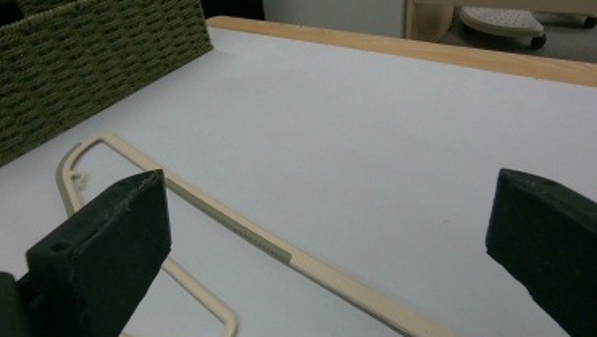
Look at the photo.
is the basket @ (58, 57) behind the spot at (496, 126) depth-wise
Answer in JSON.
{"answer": true}

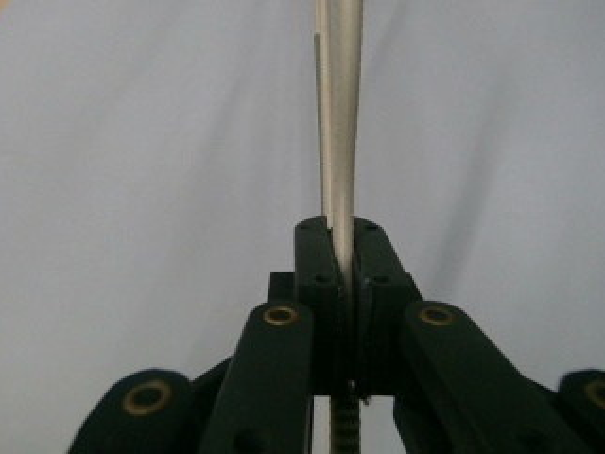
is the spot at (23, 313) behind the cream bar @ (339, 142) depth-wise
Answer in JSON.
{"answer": true}

